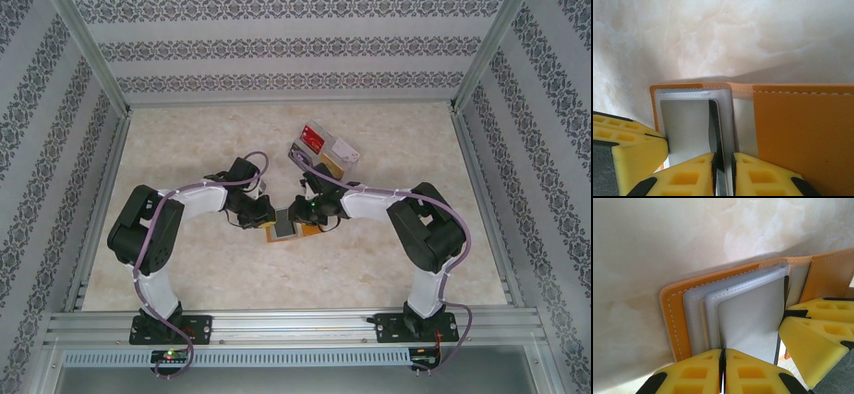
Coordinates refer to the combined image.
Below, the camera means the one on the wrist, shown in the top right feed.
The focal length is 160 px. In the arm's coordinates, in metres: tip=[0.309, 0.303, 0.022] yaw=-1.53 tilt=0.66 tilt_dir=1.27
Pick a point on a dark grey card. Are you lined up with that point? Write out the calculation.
Dark grey card: pixel (714, 130)
Going straight down, the gripper lands at: (725, 159)
Gap right in the image ≈ -0.009 m
Gap up in the image ≈ 0.015 m
Image right, in the arm's axes = (cos(yaw), sin(yaw)) = (cos(-1.53), sin(-1.53)) = (0.041, -0.999)
Image up, in the arm's axes = (-sin(yaw), cos(yaw)) = (0.999, 0.041)
Move = gap right * image right + gap up * image up = -0.009 * (0.041, -0.999) + 0.015 * (0.999, 0.041) = (0.015, 0.010) m
Target = tip + move = (0.309, 0.303) + (0.015, 0.010) = (0.324, 0.313) m
Distance to move = sqrt(0.015^2 + 0.010^2) = 0.018 m
Lined up (within 0.02 m)? 0.018 < 0.02, so yes
